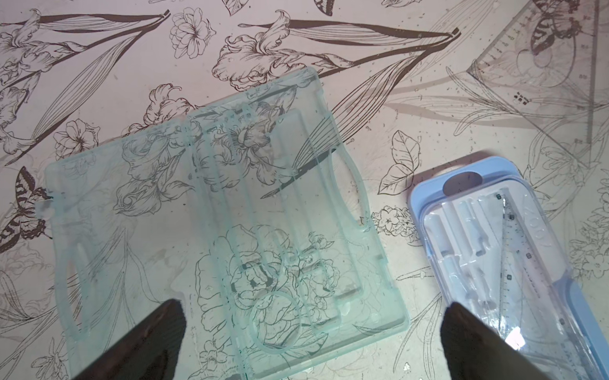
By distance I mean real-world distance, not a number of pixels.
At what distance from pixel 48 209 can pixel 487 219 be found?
1.466 feet

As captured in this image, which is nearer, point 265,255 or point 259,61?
point 265,255

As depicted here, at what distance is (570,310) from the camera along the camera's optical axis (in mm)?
217

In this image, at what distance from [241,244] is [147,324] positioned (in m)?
0.187

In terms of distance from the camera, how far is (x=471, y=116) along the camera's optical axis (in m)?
0.263

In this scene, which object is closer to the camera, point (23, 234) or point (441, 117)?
point (441, 117)

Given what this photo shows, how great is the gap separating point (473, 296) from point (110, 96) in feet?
1.409

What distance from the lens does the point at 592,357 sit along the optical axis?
21.1 cm

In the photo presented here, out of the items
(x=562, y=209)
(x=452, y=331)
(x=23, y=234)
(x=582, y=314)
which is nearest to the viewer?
(x=452, y=331)

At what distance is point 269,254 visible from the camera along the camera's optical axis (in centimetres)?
26.7

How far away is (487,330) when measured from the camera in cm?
7.7

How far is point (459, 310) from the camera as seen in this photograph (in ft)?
0.286

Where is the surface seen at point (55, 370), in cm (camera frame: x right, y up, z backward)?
(-23.8, -16.2, -27.6)

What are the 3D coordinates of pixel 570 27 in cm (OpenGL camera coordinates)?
(28.9, 16.4, -26.2)

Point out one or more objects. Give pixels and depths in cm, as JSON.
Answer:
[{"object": "triangle ruler", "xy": [520, 255], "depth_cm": 22.9}, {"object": "green case", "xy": [214, 242], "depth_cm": 27.5}]

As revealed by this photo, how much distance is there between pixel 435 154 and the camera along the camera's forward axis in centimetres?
26.2

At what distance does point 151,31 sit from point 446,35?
350 millimetres

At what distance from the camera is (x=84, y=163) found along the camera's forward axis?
303 millimetres
